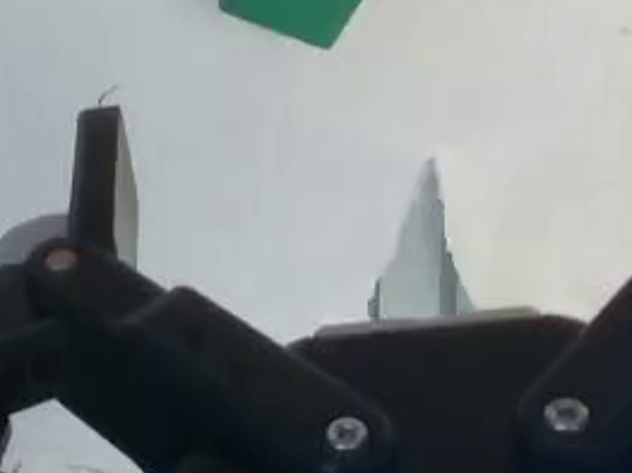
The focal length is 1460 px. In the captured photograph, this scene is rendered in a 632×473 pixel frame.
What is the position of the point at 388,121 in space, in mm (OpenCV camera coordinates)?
(33, -53, 679)

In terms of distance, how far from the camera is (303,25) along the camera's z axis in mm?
574

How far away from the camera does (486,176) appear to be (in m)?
0.705

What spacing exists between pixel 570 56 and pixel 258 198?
159mm

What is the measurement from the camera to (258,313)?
2.523 ft

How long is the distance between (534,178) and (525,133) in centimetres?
2.9

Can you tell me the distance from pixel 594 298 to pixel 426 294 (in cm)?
8.6

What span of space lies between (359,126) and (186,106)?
8.0 cm

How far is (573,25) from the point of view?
64.6 centimetres

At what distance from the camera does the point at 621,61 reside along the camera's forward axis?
2.170 ft

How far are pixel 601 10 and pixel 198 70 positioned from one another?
0.174 meters

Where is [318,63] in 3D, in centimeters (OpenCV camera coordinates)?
(0.1, -7.7, 65.4)

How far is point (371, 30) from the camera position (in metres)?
0.643

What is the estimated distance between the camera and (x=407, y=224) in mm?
726

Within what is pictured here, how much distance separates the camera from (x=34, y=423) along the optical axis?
32.47 inches

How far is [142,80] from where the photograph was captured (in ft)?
2.153

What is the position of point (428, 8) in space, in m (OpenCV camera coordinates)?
(0.048, -0.097, 0.636)
